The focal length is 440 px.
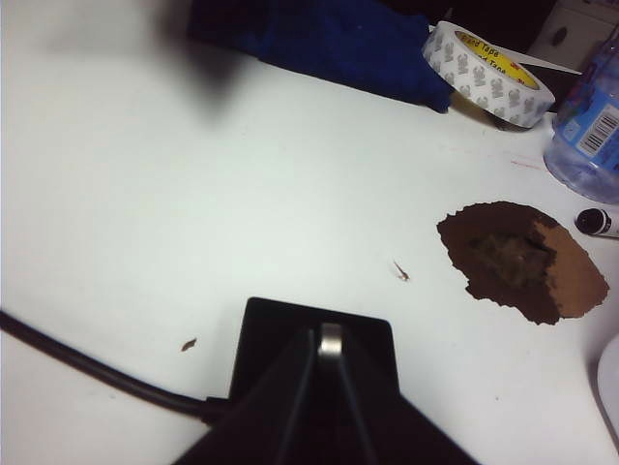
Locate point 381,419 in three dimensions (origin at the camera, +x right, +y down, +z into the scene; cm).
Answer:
(1.1, 3.0, 7.0)

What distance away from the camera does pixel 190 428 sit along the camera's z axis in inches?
4.14

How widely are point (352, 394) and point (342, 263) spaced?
0.074 metres

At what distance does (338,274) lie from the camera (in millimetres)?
145

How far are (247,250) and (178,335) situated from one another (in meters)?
0.035

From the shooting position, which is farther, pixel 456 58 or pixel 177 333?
pixel 456 58

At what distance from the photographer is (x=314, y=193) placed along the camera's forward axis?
16.5 cm

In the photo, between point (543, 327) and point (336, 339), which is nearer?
point (336, 339)

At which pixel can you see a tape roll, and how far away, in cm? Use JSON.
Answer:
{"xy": [488, 73], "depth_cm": 27.2}

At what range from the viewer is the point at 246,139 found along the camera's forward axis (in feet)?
0.576

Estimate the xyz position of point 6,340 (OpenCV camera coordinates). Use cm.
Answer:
(-7.4, 2.6, 10.5)

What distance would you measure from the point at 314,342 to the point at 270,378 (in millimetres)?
16

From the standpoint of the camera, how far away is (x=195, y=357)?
0.116 m

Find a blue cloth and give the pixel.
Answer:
[329, 40]

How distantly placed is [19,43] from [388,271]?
171 millimetres

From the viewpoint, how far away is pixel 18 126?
0.489 feet

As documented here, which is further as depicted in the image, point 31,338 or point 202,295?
point 202,295

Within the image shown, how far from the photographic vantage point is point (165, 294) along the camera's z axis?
0.126 m

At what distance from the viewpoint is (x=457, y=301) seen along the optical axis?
15.3cm

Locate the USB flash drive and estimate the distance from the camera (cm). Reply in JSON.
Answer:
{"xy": [331, 341], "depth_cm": 9.5}
